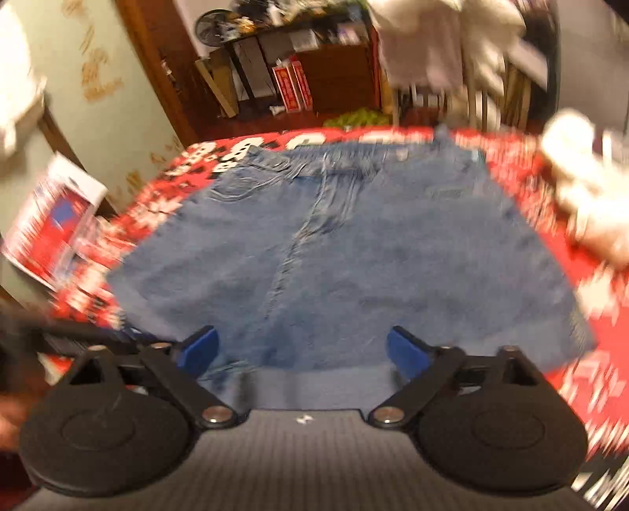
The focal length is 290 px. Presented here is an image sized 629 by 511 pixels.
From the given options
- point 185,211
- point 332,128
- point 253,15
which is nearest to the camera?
point 185,211

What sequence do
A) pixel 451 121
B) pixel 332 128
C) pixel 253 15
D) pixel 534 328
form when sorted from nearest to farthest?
pixel 534 328 → pixel 332 128 → pixel 451 121 → pixel 253 15

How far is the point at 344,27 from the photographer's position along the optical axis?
137.9cm

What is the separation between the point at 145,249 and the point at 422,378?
400 millimetres

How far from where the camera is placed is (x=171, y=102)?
1505mm

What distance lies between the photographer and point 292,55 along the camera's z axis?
68.07 inches

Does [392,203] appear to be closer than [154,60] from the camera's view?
Yes

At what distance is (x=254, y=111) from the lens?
2.257 meters

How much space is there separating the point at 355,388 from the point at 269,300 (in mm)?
108

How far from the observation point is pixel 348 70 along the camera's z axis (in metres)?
1.558

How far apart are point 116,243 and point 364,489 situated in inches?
20.80

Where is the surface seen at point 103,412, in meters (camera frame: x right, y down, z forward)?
(-0.043, 0.034, 0.045)

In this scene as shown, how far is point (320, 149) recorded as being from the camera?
421mm

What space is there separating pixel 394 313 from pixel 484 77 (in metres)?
0.986

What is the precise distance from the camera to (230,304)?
0.261 meters

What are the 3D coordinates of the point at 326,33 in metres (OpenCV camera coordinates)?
(0.156, -1.474, 1.494)

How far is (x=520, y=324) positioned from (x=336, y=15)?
1.913m

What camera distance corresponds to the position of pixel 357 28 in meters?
1.334

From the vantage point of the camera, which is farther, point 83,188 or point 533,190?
point 83,188

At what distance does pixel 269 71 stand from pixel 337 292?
250.1cm

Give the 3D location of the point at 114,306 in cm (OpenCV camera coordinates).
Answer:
(-25.0, 6.5, 32.6)

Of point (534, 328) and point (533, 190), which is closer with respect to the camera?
point (534, 328)

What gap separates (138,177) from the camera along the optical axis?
148.9cm
